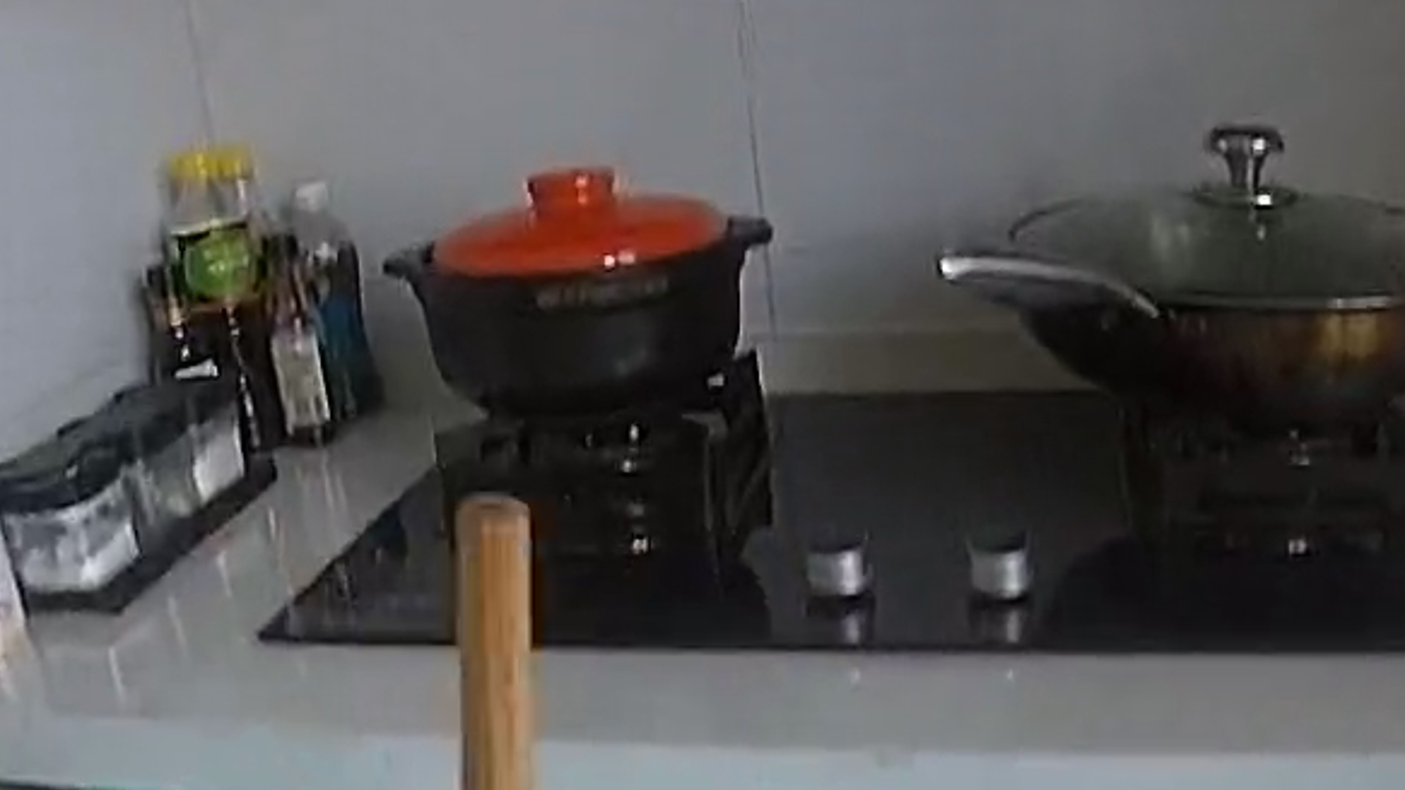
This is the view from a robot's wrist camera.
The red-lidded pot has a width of 0.21 meters.
